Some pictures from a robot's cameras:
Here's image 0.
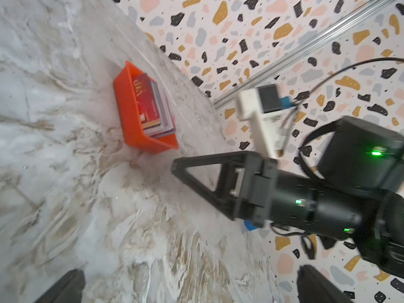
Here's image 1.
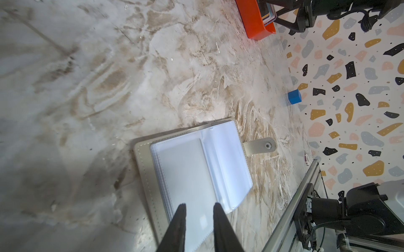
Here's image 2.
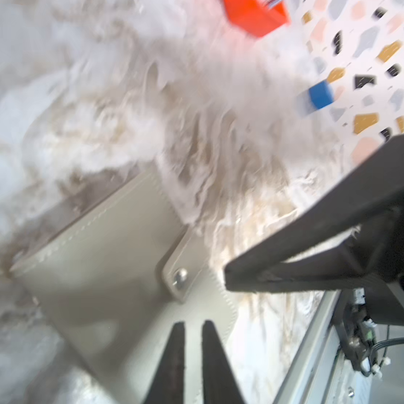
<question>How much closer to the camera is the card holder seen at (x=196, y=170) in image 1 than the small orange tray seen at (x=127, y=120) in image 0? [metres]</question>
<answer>0.192 metres</answer>
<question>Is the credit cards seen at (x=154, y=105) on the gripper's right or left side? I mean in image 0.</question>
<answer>left</answer>
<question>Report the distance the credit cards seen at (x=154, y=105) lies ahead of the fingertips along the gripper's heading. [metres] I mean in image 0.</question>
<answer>0.289 metres</answer>
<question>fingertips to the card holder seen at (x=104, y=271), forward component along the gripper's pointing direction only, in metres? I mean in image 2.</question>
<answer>0.021 metres</answer>
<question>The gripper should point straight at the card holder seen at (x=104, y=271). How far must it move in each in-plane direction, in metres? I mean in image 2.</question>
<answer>0.037 metres left / 0.014 metres up</answer>
